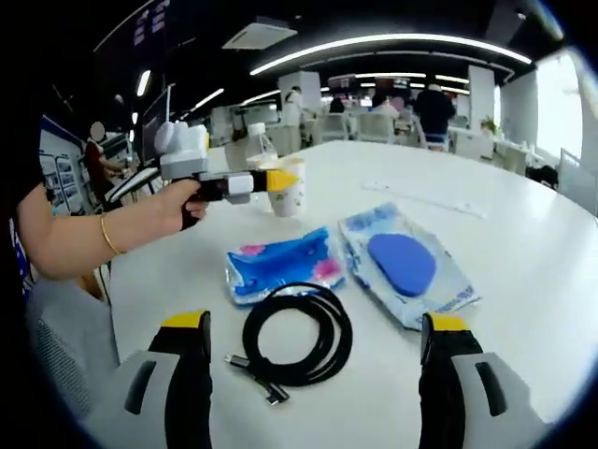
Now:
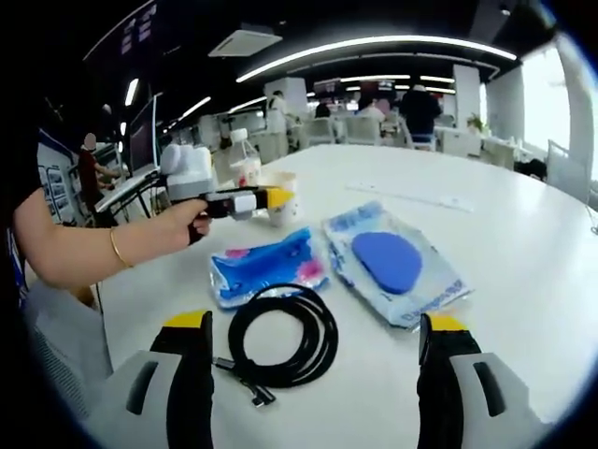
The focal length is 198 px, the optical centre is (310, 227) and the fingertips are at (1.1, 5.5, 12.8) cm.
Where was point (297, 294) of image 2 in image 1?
[313, 293]
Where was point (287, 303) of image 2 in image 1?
[302, 302]
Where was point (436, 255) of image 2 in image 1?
[450, 260]
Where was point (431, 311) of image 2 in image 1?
[438, 314]
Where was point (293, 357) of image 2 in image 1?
[308, 356]
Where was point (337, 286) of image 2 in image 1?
[353, 287]
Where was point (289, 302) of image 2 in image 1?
[304, 301]
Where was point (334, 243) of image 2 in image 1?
[350, 243]
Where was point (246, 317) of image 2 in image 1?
[260, 315]
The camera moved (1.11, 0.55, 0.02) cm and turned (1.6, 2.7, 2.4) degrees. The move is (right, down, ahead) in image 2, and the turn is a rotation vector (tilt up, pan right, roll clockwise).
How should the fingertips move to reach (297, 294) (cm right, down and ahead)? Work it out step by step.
Same point in image 1: (313, 293)
Lens distortion: too large to triangulate
Estimated depth ≈ 20.3 cm
Right of the camera ≈ -1.4 cm
Down from the camera ≈ 7.1 cm
Offset = (right, down, depth) − fingertips = (-1.4, 7.1, 20.3) − (1.1, 5.5, 12.8) = (-2.5, 1.6, 7.5) cm
Is that point where the fingertips would close? no
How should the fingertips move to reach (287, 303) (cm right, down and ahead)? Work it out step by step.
Same point in image 1: (302, 302)
Lens distortion: too large to triangulate
Estimated depth ≈ 19.6 cm
Right of the camera ≈ -2.5 cm
Down from the camera ≈ 7.9 cm
Offset = (right, down, depth) − fingertips = (-2.5, 7.9, 19.6) − (1.1, 5.5, 12.8) = (-3.6, 2.4, 6.8) cm
Is that point where the fingertips would close? no
